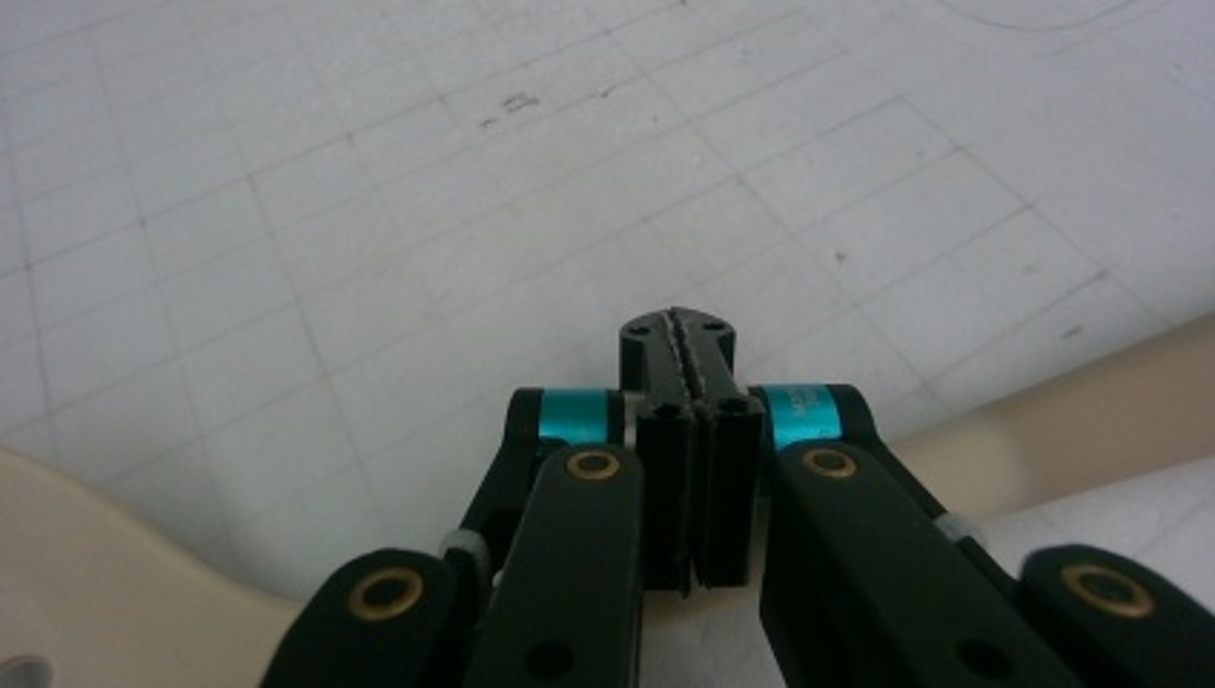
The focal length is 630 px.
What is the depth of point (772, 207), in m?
0.133
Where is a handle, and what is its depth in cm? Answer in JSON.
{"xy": [1058, 399], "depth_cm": 9.5}
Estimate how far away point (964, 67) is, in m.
0.152
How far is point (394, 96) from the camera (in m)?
0.153
